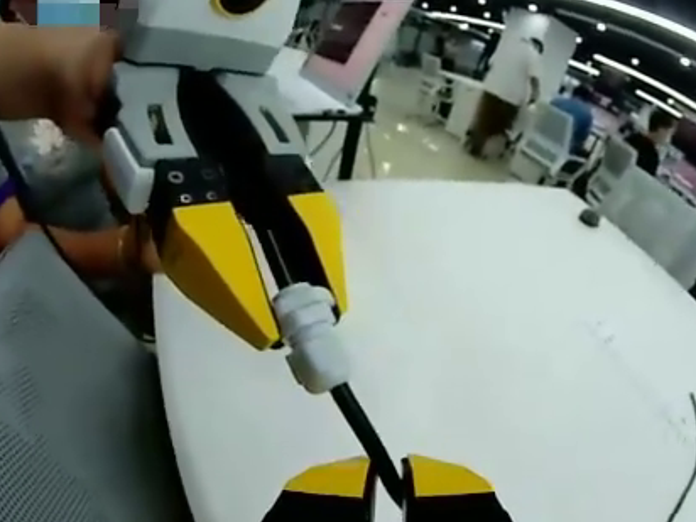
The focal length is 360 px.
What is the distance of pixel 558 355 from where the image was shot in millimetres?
405

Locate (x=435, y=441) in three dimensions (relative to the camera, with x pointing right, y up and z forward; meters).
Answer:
(0.078, -0.165, 0.290)

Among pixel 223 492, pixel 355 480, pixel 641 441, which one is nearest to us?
pixel 355 480

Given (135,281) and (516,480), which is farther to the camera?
(135,281)

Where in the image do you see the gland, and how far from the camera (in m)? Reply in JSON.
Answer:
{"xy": [311, 333], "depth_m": 0.102}

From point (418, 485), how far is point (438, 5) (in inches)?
259.62

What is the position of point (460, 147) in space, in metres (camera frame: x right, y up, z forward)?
(1.197, 1.247, 3.614)

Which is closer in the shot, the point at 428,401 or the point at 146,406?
the point at 146,406

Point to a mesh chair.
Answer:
(24, 456)

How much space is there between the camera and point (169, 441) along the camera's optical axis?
269 millimetres

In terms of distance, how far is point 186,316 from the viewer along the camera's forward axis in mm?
359

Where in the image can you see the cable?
(364, 438)

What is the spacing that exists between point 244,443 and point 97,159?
1.964 ft

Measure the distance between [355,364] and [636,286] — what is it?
69.5 centimetres

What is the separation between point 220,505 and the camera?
21.4 cm

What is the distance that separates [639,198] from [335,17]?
110.1cm

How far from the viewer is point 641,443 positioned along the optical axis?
0.292 meters

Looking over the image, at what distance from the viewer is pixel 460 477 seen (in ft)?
0.261

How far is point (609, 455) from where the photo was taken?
0.281m

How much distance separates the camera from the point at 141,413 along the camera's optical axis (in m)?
0.265
